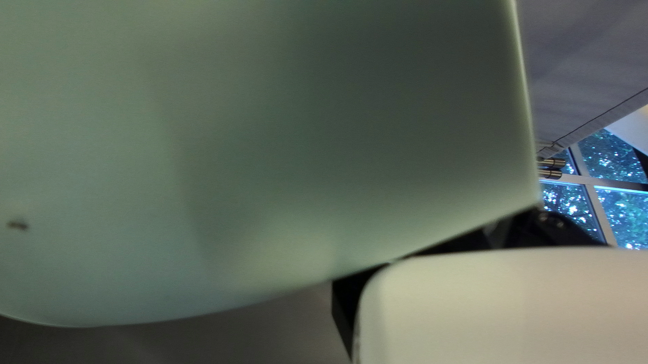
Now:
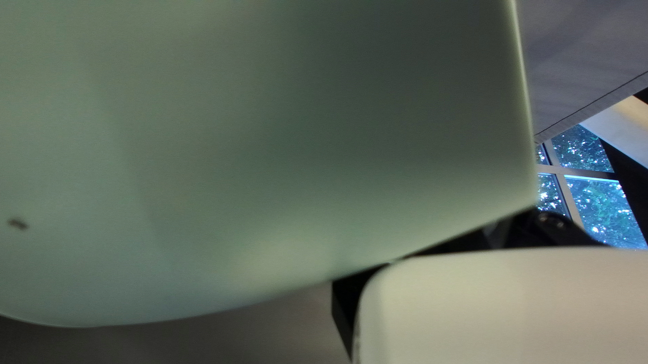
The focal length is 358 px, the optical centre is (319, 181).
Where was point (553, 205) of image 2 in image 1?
[583, 220]
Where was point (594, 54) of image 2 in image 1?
[623, 48]
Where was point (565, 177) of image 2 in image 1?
[595, 188]
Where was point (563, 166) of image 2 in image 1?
[593, 177]
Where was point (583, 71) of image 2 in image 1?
[611, 67]
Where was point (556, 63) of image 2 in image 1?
[581, 58]
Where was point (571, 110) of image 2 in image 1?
[599, 111]
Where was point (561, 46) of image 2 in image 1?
[586, 39]
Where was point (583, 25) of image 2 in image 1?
[611, 15]
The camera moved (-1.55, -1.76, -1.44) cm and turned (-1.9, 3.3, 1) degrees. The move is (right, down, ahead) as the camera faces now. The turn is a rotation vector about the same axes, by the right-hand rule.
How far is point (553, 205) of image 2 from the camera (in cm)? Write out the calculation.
In image 1: (583, 220)
Lens distortion: small
Without the rotation = (583, 220) rotated by (1.9, -3.3, -1) degrees = (552, 202)
Shift in y = 202 - 205 = -3 px, too small to triangulate
Estimated depth ~ 153.7 cm
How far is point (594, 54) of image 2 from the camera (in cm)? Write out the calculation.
In image 1: (623, 48)
Lens distortion: small
Without the rotation = (623, 48) rotated by (1.9, -3.3, -1) degrees = (590, 36)
Shift in y = 36 - 54 = -18 px
Pixels from centre = 36 - 181 = -145 px
Depth = (focal length * move down - pixels from centre * move ahead) / shift = (358 * (-1.76) - (-145) * (-1.44)) / (-18) = (-630.08 - 208.8) / (-18) = -838.88 / (-18) = 46.6 cm
